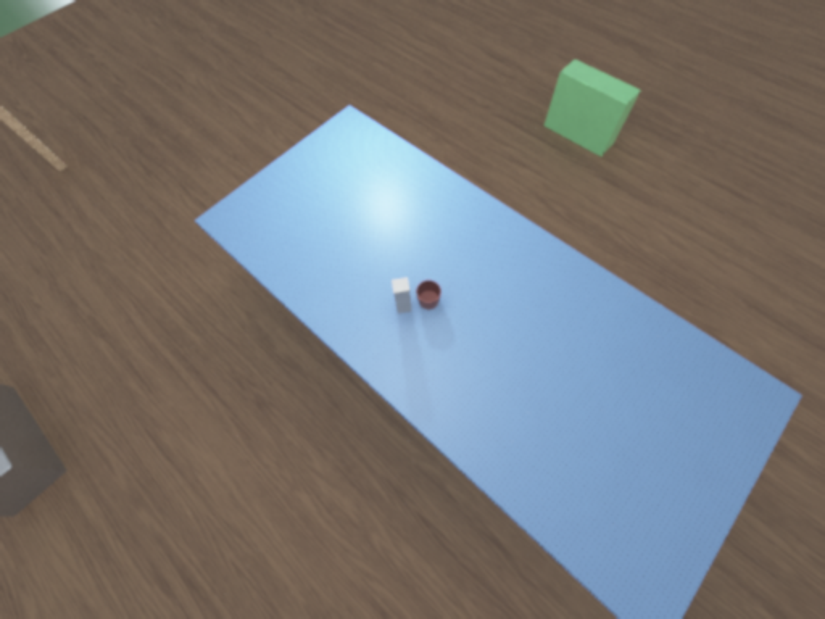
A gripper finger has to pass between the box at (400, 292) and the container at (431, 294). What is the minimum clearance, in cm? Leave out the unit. 1.7
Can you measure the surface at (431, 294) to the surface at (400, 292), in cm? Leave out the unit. 14.6
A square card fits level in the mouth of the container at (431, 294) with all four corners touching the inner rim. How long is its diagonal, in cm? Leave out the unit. 6.2
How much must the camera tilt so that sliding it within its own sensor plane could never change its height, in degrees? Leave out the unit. 25
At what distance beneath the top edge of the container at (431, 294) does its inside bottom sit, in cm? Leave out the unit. 5.1
